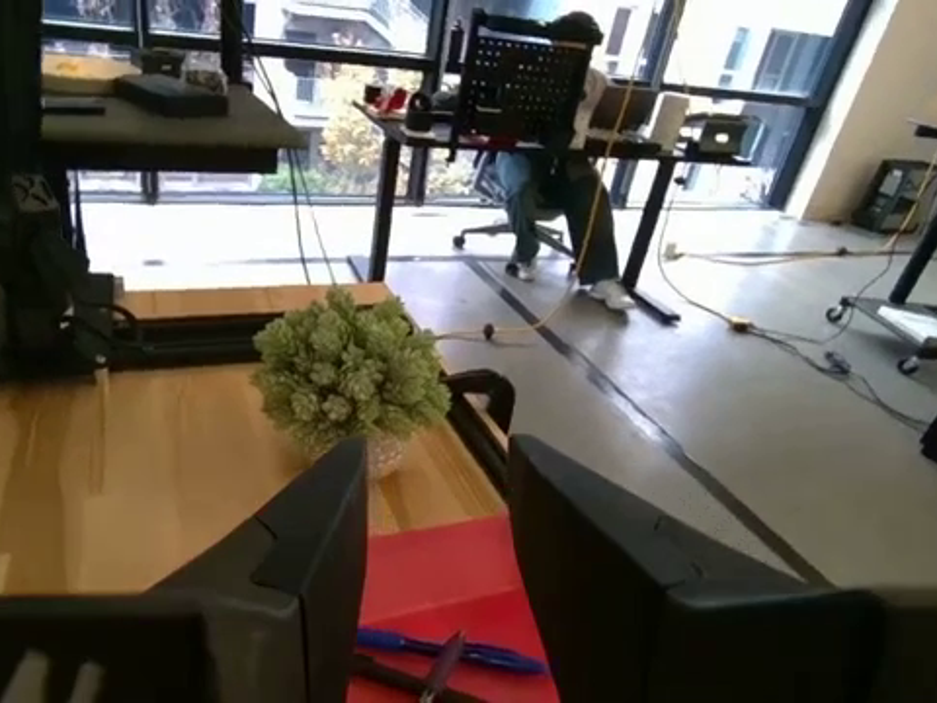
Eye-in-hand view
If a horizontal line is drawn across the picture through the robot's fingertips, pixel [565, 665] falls below it.
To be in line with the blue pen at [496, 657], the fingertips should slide 0.058 metres right.
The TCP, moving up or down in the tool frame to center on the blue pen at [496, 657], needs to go 0.252 metres down.
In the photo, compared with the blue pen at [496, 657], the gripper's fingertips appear higher.
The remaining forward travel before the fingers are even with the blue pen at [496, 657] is 0.198 metres.
